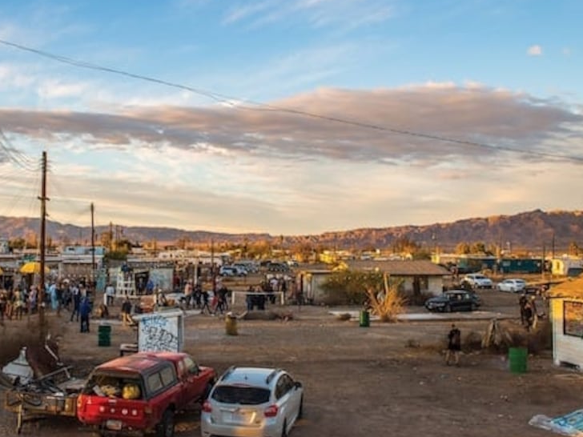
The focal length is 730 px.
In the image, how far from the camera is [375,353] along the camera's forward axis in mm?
27145

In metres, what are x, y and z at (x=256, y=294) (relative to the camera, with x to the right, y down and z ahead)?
(-2.26, 4.88, 46.69)

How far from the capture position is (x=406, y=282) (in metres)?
55.6

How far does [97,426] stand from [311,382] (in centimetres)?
853

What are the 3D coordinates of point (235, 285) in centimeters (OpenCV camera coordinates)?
(-552, 662, 7155)

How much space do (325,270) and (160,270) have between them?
14.7 metres

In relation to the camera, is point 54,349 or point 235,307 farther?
point 235,307

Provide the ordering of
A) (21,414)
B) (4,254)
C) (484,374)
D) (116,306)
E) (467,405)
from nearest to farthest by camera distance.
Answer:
(21,414), (467,405), (484,374), (116,306), (4,254)

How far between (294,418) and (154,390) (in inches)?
114

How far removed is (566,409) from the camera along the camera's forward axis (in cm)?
1730

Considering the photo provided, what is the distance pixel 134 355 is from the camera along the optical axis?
49.1 feet

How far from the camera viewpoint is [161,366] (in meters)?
14.2

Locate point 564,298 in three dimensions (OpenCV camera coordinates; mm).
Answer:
(8733, 2586, 23909)

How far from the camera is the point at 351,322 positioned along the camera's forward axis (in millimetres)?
40290

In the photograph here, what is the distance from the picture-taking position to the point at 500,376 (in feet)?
73.0

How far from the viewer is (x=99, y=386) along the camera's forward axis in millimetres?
13236

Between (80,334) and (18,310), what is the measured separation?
30.4 ft

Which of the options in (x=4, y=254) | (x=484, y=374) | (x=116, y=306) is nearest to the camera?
(x=484, y=374)

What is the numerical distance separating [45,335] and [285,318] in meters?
18.2

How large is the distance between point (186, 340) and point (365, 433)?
54.9 feet

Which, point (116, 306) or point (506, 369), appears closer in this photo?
point (506, 369)

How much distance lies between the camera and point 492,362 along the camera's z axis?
25.2m

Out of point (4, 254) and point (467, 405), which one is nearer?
point (467, 405)
